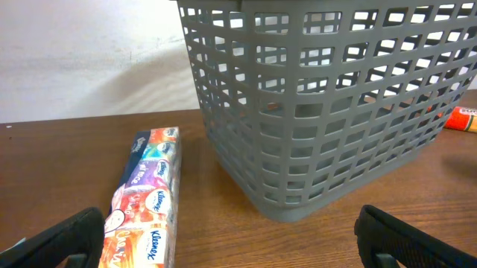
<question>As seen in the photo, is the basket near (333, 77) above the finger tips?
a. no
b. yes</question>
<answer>b</answer>
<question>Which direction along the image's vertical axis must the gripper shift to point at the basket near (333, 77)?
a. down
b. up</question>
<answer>b</answer>
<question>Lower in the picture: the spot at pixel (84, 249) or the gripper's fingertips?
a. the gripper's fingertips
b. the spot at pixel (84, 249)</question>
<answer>b</answer>
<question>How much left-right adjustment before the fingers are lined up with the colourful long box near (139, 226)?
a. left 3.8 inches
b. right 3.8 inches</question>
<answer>a</answer>
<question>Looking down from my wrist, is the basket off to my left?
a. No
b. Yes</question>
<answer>a</answer>
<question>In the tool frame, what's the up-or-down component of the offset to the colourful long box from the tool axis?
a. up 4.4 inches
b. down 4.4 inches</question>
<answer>b</answer>
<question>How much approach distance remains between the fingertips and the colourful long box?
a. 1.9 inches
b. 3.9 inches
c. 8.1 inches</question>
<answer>b</answer>
